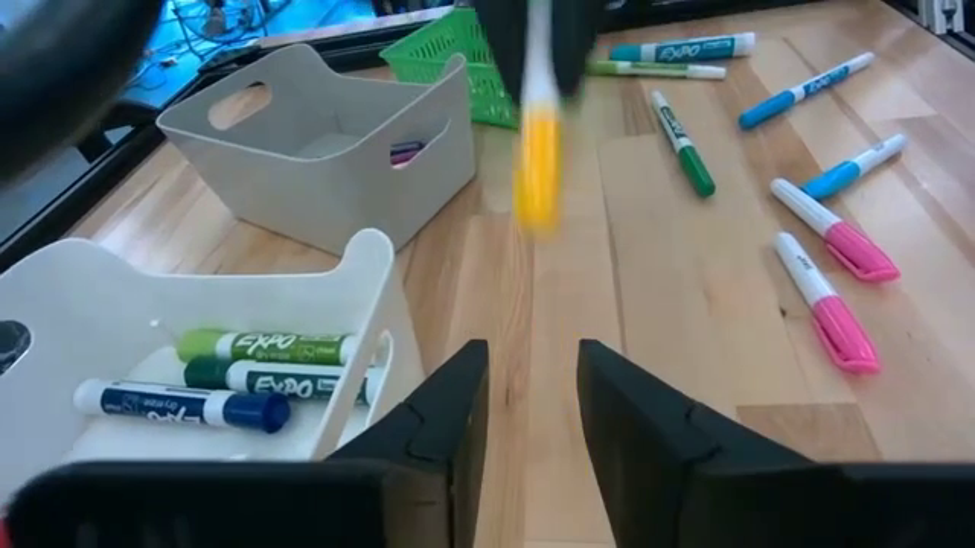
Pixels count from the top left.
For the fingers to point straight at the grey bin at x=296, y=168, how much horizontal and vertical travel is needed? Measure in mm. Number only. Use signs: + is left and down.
114, -22

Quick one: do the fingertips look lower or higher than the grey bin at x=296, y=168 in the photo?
lower

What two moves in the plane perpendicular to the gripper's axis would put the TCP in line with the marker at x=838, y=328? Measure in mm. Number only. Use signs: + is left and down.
-139, 36

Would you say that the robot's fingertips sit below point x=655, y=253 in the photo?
yes

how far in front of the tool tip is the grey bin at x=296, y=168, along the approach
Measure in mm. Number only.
170

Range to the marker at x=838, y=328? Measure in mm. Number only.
211

